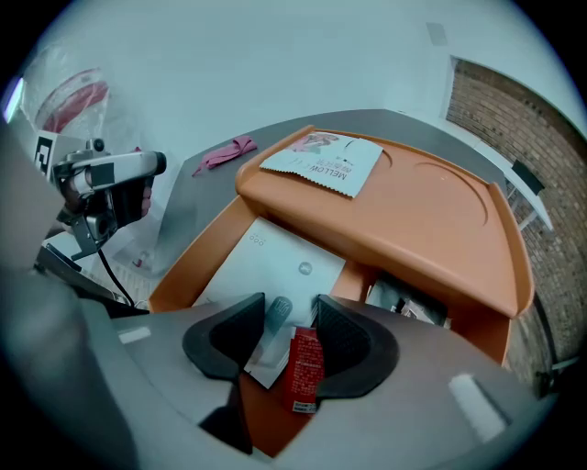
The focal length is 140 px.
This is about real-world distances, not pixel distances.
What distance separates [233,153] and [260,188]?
11.60 inches

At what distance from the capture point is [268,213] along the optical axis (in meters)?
0.132

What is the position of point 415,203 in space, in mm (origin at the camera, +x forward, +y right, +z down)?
(78, 87, -19)

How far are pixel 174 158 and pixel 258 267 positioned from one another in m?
0.574

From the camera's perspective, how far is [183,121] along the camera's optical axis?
34.8 cm

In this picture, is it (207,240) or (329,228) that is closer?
(329,228)

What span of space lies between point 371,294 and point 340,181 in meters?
0.085

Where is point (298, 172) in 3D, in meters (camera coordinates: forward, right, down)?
(0.106, 0.005, -0.047)

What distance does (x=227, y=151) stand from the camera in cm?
32.3

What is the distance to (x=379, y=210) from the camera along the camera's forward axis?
80 millimetres

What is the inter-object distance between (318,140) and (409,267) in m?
0.132

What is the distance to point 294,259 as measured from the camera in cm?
12.1

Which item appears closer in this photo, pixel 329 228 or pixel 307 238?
pixel 329 228

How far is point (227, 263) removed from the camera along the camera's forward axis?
0.128 m

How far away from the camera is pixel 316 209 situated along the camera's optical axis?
0.089m

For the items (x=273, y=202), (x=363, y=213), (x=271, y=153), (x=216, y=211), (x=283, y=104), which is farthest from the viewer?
(x=283, y=104)

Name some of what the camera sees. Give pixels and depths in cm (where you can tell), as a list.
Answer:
- orange box (431, 229)
- red packet (305, 367)
- pale sachet (273, 333): 9.8 cm

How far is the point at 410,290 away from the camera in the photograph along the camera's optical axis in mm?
80
